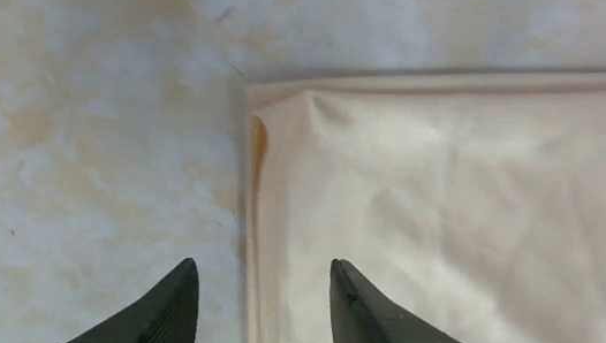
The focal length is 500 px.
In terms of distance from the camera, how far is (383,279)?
217mm

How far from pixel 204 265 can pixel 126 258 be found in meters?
0.031

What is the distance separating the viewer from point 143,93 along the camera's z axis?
16.9 cm

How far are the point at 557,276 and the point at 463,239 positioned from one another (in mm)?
56

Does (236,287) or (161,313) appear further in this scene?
(236,287)

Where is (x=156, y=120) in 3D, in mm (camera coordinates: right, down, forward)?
(-52, -18, 174)

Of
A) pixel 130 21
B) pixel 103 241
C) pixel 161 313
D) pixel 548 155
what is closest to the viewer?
pixel 161 313

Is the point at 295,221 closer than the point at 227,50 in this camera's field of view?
No

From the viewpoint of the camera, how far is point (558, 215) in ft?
0.731

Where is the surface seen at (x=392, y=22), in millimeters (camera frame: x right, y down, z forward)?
(30, -51, 178)

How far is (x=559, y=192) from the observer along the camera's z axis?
218 millimetres

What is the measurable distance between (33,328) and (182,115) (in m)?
0.112

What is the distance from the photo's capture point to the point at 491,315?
23.8cm

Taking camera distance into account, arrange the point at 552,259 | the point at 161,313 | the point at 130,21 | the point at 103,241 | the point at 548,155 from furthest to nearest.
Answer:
1. the point at 552,259
2. the point at 548,155
3. the point at 103,241
4. the point at 130,21
5. the point at 161,313

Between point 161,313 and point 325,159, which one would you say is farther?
point 325,159

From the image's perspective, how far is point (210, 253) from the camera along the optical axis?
19.7 centimetres

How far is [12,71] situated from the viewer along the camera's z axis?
15.8cm

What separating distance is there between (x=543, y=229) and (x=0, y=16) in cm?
22.5

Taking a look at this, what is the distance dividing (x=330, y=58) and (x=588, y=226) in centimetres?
14.2

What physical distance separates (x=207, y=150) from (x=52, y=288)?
0.281 feet

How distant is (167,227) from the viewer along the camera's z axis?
18.9 centimetres

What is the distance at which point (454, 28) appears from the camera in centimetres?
18.3

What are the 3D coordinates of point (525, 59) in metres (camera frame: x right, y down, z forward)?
(0.082, -0.041, 0.193)
